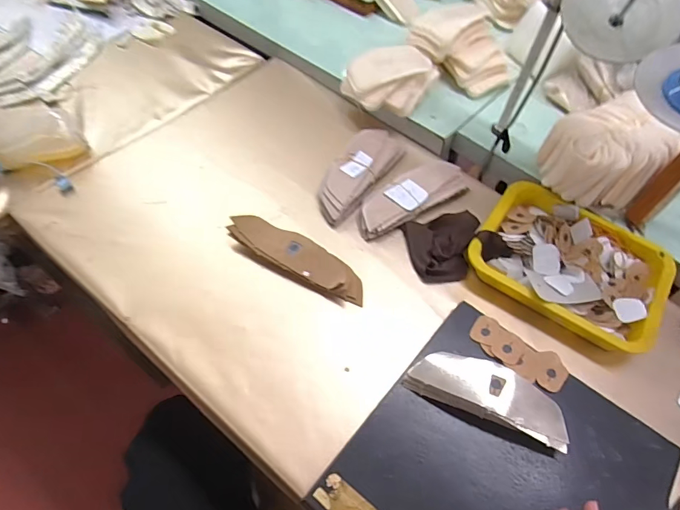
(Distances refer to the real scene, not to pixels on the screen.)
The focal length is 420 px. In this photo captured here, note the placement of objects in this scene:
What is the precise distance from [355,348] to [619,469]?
32.4 centimetres

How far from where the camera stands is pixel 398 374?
49.3cm

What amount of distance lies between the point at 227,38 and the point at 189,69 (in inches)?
4.34

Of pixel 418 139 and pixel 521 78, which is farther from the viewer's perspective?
pixel 418 139

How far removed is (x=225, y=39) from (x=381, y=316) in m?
0.638

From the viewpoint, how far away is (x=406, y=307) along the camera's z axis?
0.558 meters

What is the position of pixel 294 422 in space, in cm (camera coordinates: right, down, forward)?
(-5.1, 19.1, 46.7)

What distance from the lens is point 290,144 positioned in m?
0.732

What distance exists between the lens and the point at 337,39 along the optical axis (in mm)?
973

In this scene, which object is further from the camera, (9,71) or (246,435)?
(9,71)

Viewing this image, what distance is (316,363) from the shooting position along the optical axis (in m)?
0.512

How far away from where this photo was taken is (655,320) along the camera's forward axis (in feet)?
1.693

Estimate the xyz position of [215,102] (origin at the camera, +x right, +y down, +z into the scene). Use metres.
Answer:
(-0.211, -0.256, 0.776)

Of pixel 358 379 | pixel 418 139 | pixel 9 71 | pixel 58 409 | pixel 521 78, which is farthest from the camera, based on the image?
pixel 58 409

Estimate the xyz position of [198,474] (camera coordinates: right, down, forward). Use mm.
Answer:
(-188, 297, 554)

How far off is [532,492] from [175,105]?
2.548 ft

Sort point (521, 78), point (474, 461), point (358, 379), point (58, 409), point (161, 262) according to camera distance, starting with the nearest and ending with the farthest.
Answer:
point (474, 461), point (358, 379), point (161, 262), point (521, 78), point (58, 409)

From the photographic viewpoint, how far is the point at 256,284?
22.27 inches

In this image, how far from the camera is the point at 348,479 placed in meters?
0.420

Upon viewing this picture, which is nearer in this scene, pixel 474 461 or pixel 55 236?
pixel 474 461

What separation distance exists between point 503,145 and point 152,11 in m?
0.729

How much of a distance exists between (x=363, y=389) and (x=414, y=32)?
62.3cm

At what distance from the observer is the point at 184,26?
35.09 inches
